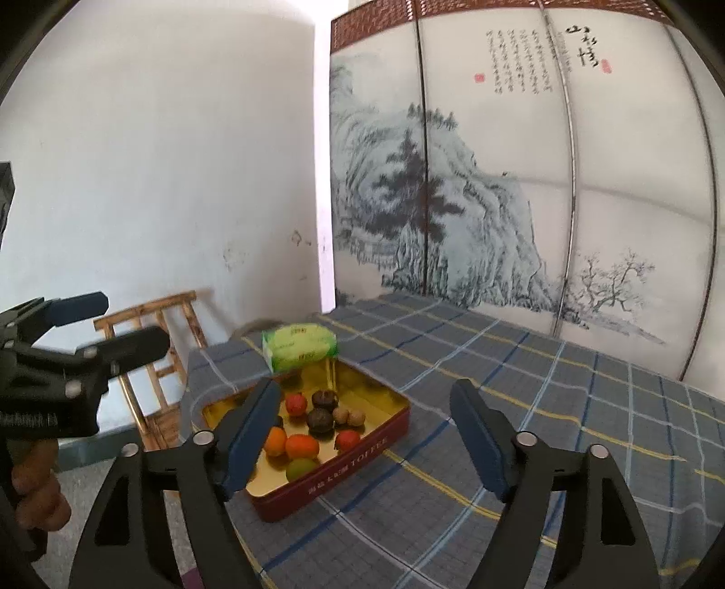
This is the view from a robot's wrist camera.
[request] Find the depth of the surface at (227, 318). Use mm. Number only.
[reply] 1094
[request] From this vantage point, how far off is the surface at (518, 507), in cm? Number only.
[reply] 4.6
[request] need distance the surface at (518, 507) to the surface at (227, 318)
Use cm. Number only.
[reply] 121.5
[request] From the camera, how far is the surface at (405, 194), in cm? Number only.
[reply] 94.8
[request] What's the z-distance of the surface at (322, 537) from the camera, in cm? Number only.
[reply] 20.5
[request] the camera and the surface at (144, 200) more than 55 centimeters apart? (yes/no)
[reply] yes
